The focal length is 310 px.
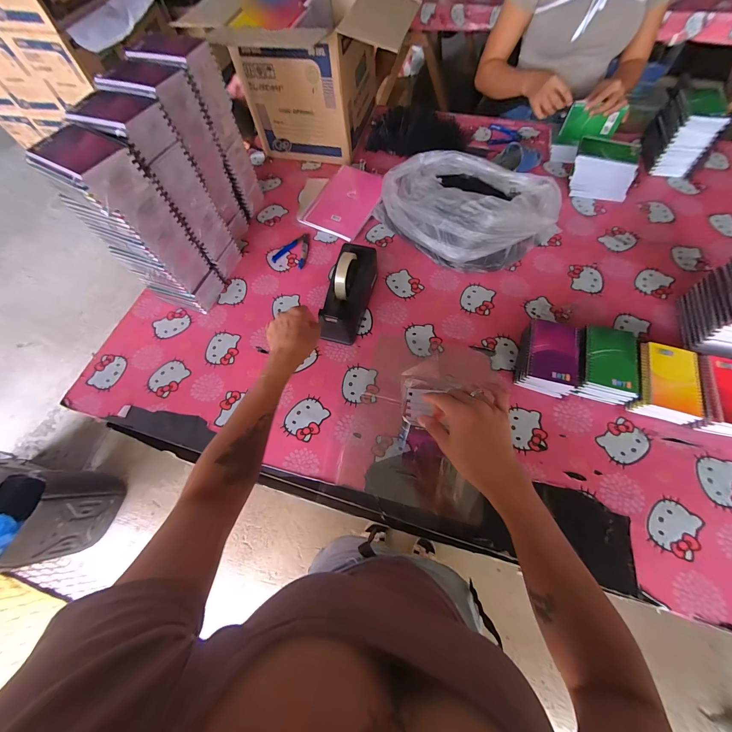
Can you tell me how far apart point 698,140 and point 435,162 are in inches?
26.13

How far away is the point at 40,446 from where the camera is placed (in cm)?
163.9

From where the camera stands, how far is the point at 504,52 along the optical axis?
0.95 meters

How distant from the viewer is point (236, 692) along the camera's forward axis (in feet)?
0.59

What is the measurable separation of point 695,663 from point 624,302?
1.47m

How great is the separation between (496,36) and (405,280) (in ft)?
2.75

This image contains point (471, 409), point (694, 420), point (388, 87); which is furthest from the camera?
point (388, 87)

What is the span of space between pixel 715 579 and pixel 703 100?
1.15m

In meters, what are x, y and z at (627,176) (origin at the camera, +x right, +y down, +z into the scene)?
(0.649, -0.469, 0.773)

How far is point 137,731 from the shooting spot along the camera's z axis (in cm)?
15.1

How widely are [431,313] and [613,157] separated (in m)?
0.61

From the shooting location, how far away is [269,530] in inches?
54.15

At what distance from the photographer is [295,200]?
3.000 ft

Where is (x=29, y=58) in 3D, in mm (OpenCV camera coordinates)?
(-1502, -1372, 1391)

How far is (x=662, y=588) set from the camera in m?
0.48

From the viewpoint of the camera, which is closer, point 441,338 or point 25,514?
point 441,338

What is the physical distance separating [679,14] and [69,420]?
3.52m

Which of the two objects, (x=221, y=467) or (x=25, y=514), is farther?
(x=25, y=514)

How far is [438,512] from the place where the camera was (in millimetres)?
534

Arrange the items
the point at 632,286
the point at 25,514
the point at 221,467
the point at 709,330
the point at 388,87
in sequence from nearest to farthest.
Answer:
the point at 221,467, the point at 709,330, the point at 632,286, the point at 25,514, the point at 388,87

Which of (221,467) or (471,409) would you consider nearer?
(471,409)

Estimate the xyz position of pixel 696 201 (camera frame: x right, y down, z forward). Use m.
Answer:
(0.888, -0.443, 0.838)

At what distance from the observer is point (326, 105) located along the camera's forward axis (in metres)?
0.83
